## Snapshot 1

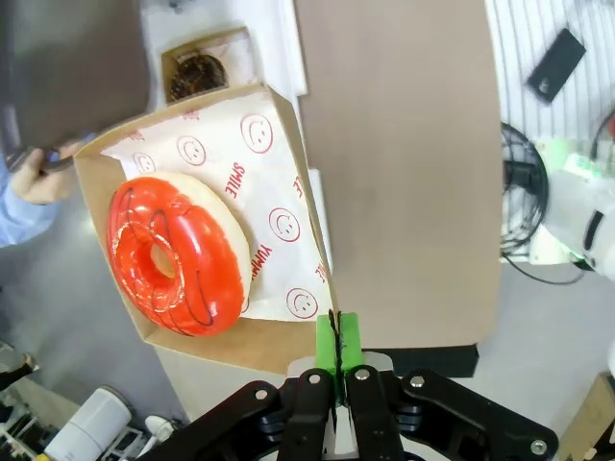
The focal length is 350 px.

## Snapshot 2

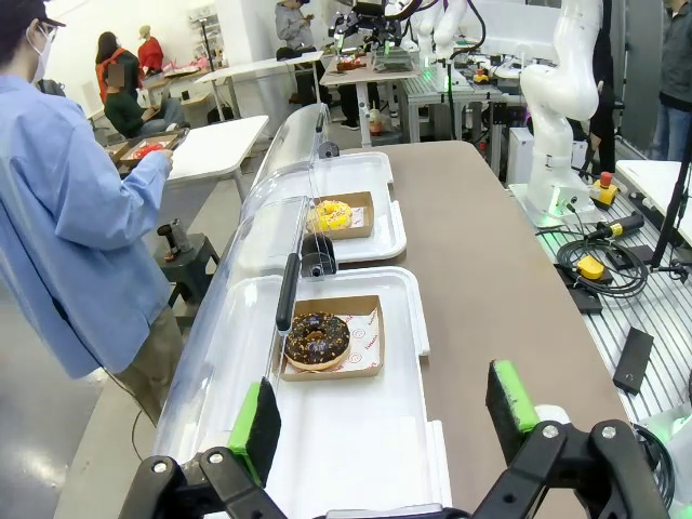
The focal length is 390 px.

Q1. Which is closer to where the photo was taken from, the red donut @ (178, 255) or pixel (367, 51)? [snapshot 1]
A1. The red donut @ (178, 255).

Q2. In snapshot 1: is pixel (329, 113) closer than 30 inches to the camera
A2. Yes.

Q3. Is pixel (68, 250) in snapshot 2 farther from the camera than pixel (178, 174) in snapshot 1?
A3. Yes.

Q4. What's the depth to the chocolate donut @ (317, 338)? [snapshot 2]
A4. Approximately 20.4 inches.

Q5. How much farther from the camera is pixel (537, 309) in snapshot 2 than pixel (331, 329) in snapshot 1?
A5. 16.1 inches.

